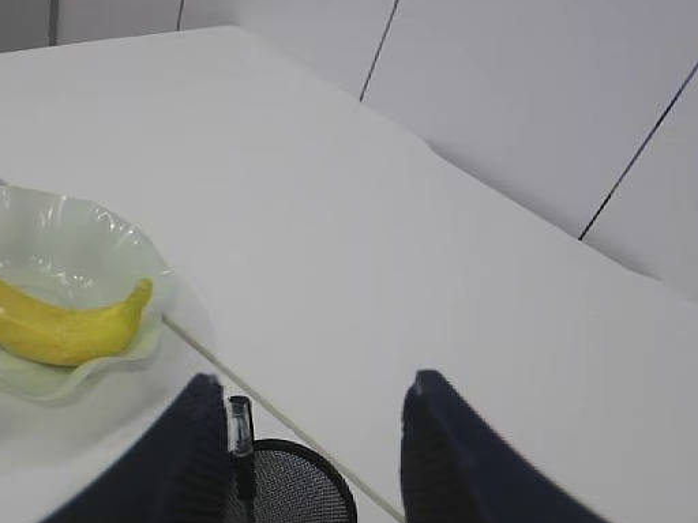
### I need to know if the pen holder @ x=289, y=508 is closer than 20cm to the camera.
no

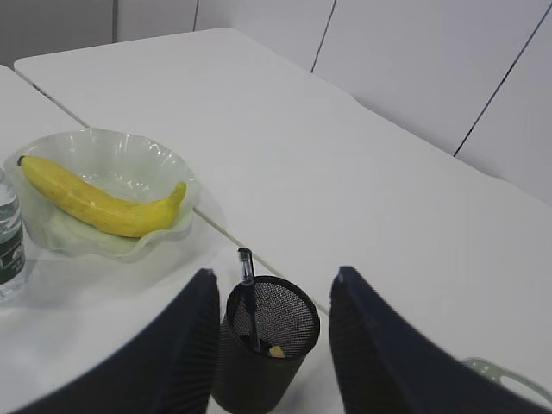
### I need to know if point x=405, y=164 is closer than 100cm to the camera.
yes

